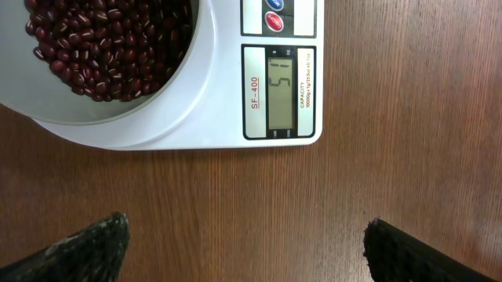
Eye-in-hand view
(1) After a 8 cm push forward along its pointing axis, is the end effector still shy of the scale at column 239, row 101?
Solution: yes
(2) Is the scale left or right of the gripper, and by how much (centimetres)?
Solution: left: 0.8
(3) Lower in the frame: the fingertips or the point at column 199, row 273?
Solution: the point at column 199, row 273
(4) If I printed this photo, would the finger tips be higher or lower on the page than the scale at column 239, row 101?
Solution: lower
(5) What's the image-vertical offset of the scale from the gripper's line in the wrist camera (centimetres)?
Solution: up: 1.7
